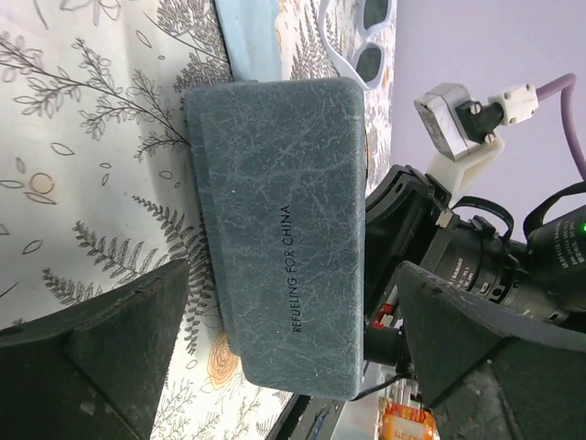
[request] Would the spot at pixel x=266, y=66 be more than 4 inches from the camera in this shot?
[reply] yes
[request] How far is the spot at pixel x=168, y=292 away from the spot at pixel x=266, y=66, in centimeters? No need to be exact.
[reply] 18
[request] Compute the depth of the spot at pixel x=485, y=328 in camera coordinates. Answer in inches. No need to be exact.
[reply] 3
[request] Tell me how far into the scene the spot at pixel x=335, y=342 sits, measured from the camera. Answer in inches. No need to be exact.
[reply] 7
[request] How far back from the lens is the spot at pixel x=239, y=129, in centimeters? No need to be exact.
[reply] 15
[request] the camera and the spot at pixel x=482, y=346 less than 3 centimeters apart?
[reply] no
